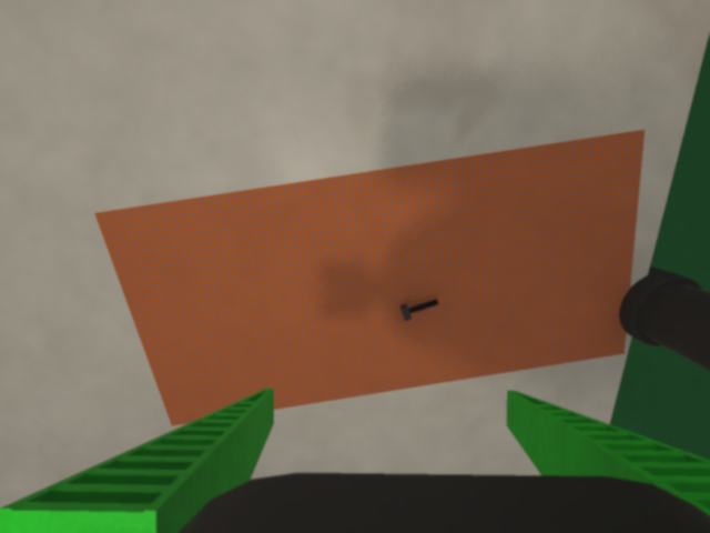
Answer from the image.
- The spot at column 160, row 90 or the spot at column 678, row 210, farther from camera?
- Of the spot at column 160, row 90 and the spot at column 678, row 210, the one sitting further away is the spot at column 678, row 210.
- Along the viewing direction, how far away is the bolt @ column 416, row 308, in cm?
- The camera sees the bolt @ column 416, row 308 at a depth of 38.7 cm.
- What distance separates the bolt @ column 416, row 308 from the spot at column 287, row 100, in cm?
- The straight-line distance between the bolt @ column 416, row 308 and the spot at column 287, row 100 is 25.7 cm.
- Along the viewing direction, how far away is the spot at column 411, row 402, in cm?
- The depth of the spot at column 411, row 402 is 43.7 cm.
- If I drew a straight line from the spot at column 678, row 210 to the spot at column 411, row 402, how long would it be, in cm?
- Between the spot at column 678, row 210 and the spot at column 411, row 402, the distance is 151.7 cm.
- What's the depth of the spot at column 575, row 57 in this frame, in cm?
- The spot at column 575, row 57 appears at a camera distance of 33.5 cm.
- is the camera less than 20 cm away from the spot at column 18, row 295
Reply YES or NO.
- NO
